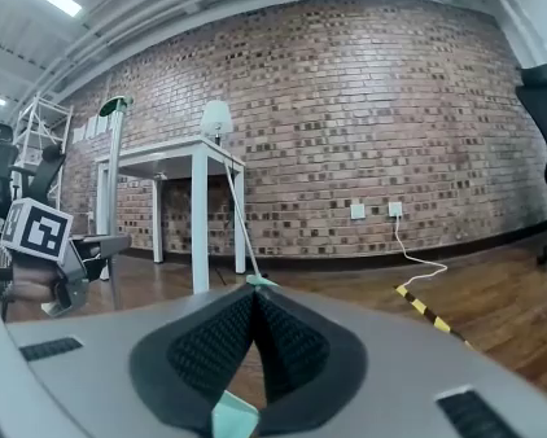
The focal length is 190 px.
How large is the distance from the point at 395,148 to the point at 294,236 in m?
0.884

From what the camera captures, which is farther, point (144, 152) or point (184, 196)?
point (184, 196)

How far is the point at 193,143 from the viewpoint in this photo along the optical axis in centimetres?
74.6

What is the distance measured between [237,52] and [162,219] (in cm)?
154.3

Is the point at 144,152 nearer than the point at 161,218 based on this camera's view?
Yes

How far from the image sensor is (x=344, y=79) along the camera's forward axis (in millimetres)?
1138

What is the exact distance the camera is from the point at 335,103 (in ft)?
3.828

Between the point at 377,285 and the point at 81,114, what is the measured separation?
3.517 m

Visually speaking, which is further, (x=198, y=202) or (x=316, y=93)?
(x=316, y=93)

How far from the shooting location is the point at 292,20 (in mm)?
1144

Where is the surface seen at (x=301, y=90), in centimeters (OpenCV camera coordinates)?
(21.6, -90.5, 119.4)

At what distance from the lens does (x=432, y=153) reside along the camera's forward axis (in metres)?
1.080

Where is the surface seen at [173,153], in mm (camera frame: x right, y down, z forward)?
(-455, -287, 778)

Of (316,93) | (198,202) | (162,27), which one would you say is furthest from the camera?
(162,27)

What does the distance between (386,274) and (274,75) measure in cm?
154.7

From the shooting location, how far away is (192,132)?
1.353 meters

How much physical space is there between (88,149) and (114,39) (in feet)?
4.461

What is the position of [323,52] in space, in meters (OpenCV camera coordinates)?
(0.412, -1.237, 1.138)

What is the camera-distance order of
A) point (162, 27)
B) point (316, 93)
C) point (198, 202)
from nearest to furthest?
point (198, 202)
point (316, 93)
point (162, 27)

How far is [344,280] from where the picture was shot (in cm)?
108.2

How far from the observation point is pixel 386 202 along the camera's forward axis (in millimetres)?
1160

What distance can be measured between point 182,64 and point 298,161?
1.454 metres

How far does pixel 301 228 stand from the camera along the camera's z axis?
1264 millimetres
